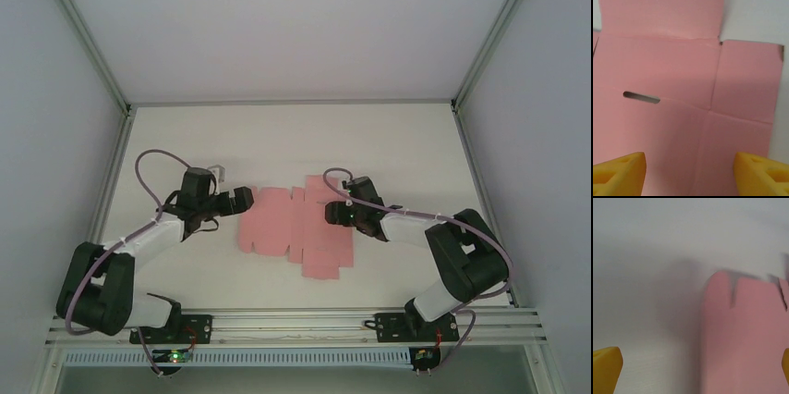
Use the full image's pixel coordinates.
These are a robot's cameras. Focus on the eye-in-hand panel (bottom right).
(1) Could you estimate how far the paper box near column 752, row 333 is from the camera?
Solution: About 205 millimeters.
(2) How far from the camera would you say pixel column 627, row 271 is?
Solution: About 156 millimeters.
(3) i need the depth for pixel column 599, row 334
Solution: About 137 millimeters.
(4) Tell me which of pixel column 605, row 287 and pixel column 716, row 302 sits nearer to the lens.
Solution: Pixel column 605, row 287.
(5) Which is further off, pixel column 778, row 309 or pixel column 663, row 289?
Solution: Pixel column 778, row 309.
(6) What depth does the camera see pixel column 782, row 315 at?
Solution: About 237 millimeters.
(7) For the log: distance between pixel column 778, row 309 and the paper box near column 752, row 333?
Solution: About 68 millimeters.
